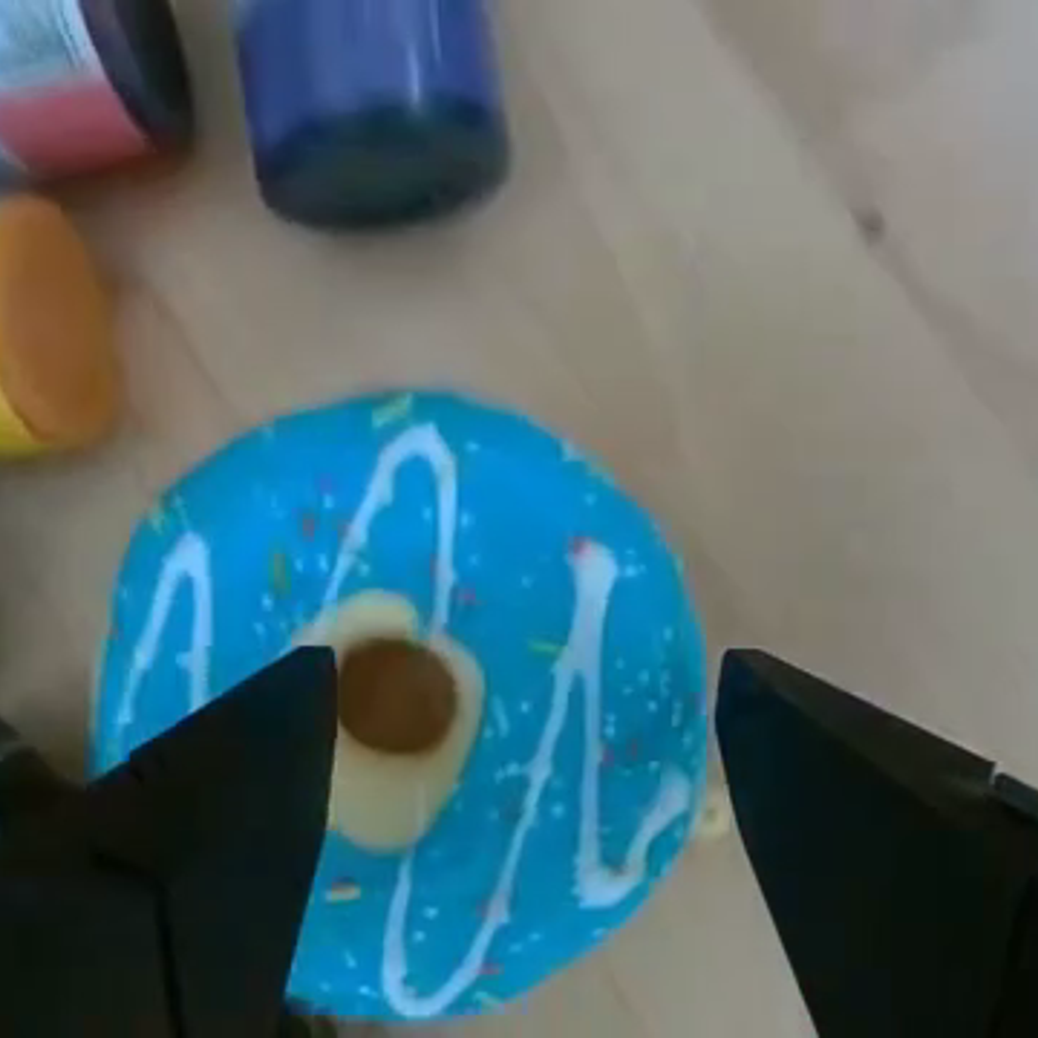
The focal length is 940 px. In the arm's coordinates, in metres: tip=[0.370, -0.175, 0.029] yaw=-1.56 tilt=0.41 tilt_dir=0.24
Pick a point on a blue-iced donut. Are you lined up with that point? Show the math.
Blue-iced donut: pixel (405, 707)
Spot straight below the gripper: (525, 685)
Gap right in the image ≈ -0.016 m
Gap up in the image ≈ -0.004 m
Image right, in the arm's axes = (cos(yaw), sin(yaw)) = (cos(-1.56), sin(-1.56)) = (0.011, -1.000)
Image up, in the arm's axes = (-sin(yaw), cos(yaw)) = (1.000, 0.011)
Move = gap right · image right + gap up · image up = -0.016 · (0.011, -1.000) + (-0.004) · (1.000, 0.011) = (-0.004, 0.016) m
New position = tip + move = (0.370, -0.175) + (-0.004, 0.016) = (0.366, -0.159) m
Distance to move = √((-0.004)² + 0.016²) = 0.016 m
Lined up (within 0.02 m)? 0.016 < 0.02, so yes
